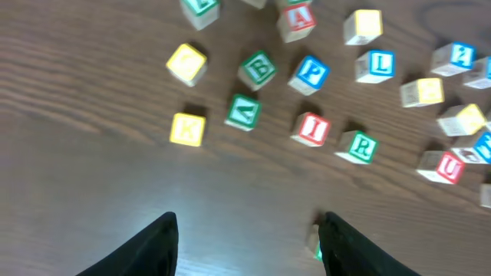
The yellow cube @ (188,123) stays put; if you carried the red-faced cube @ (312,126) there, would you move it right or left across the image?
Left
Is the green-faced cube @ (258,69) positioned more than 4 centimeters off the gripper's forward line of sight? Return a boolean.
False
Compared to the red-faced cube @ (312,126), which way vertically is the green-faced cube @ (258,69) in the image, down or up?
Up
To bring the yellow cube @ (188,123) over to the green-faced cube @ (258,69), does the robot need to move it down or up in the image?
Up
